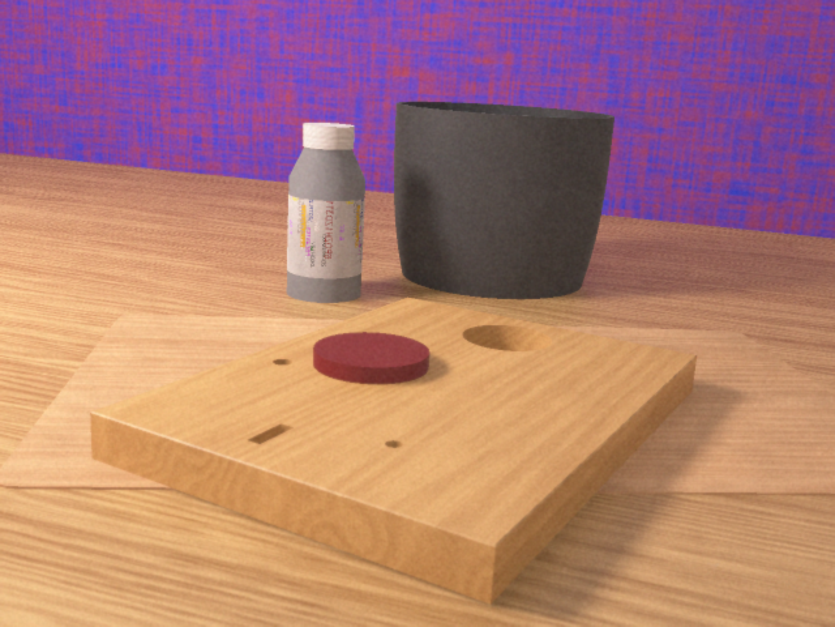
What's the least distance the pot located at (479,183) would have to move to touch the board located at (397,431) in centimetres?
8.8 cm
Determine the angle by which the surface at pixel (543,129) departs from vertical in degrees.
0 degrees
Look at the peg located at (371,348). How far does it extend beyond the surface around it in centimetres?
0.7 cm
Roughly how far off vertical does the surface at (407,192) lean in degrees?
4 degrees
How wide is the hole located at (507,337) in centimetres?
4.3 cm
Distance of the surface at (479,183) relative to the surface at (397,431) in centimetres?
27.3 cm
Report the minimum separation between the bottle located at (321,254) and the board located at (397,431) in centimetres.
6.5 cm
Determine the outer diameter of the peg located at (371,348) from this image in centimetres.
4.9 cm
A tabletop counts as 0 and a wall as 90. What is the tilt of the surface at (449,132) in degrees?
90 degrees
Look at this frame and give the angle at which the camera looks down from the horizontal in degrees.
15 degrees
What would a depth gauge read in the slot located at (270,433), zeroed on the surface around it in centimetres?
0.4 cm
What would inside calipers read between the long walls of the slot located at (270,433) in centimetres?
0.6 cm
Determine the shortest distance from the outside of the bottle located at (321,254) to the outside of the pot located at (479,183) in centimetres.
3.8 cm
